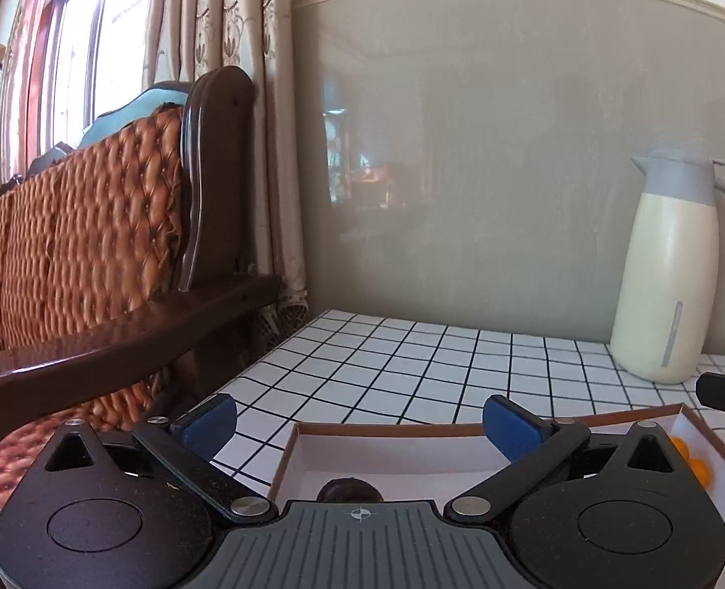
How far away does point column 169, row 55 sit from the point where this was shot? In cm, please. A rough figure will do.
I'd say 53 cm.
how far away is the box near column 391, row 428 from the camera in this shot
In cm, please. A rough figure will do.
Looks like 25 cm.
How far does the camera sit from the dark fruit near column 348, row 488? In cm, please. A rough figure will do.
That's 21 cm.
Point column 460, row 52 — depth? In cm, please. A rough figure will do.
Looks like 46 cm.
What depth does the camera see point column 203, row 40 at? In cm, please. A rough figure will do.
Point column 203, row 40 sits about 51 cm away.
